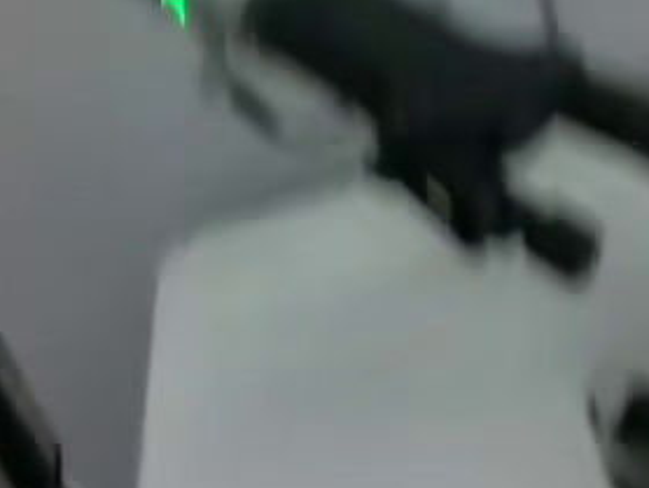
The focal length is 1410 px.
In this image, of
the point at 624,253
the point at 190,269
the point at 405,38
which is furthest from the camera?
the point at 190,269

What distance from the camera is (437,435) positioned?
0.58 meters

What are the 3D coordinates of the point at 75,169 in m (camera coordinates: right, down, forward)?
(-0.144, -0.044, 0.824)

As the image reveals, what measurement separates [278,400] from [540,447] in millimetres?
135

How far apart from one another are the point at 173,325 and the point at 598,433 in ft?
0.89

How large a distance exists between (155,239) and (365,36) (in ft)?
1.27

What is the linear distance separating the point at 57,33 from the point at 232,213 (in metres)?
0.15

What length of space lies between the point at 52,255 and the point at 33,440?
590 millimetres

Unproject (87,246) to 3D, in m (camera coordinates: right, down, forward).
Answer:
(-0.142, 0.001, 0.853)

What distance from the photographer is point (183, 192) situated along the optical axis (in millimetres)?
833

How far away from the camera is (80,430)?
0.93 meters

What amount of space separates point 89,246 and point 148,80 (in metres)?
0.12

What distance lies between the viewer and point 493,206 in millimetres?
486

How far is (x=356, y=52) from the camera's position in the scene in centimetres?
48.8

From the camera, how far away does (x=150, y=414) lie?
0.66m

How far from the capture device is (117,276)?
865mm

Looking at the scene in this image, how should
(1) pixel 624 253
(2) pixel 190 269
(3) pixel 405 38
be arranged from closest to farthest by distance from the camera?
(3) pixel 405 38 < (1) pixel 624 253 < (2) pixel 190 269

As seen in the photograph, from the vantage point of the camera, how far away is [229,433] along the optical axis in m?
0.63

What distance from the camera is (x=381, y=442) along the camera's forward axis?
1.931 ft

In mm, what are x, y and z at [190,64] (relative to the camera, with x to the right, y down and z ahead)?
(-75, -101, 787)

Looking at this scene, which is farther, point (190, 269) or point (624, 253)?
point (190, 269)

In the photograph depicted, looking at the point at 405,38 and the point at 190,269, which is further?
the point at 190,269

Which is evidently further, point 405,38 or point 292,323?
point 292,323
